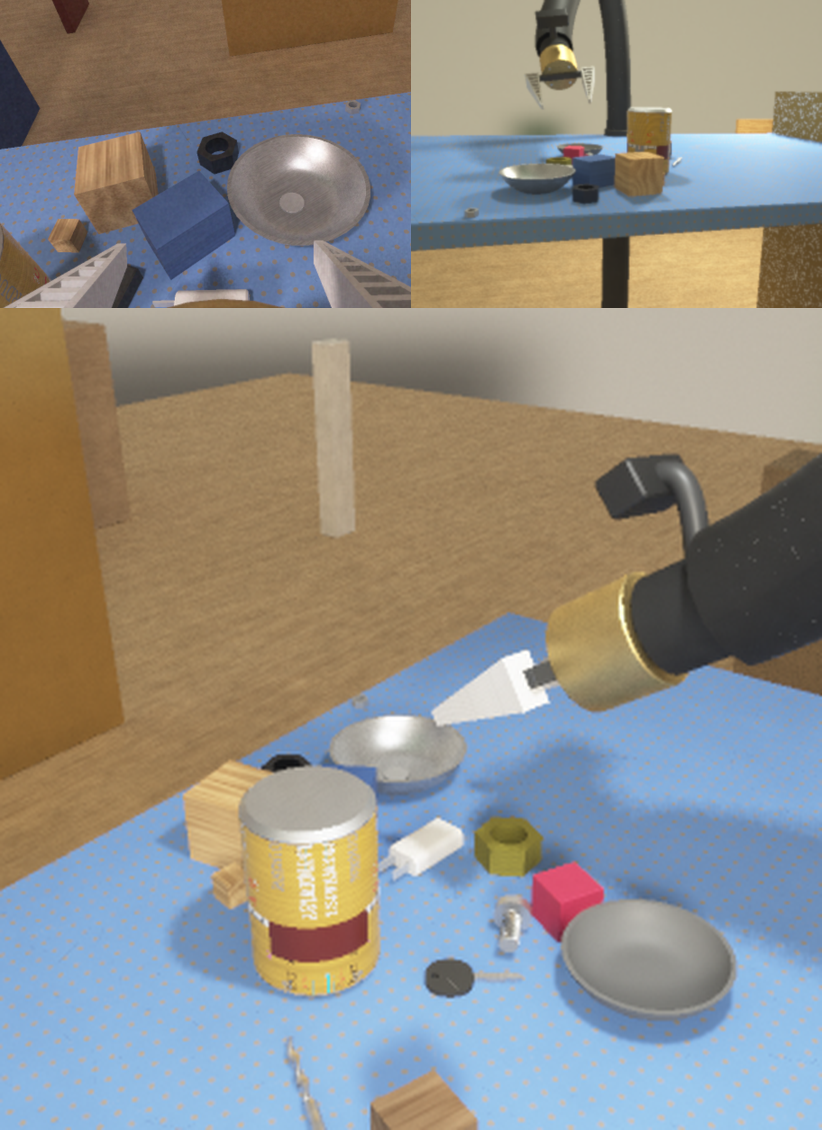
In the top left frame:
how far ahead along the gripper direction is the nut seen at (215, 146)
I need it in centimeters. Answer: 20.2cm
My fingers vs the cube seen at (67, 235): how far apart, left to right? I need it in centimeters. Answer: left: 11.3cm
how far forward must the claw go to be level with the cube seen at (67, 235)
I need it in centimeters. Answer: 13.2cm
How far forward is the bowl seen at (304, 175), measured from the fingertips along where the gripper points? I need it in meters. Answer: 0.164m
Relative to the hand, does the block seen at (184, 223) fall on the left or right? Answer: left
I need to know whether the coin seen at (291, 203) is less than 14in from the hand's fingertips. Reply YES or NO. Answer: YES
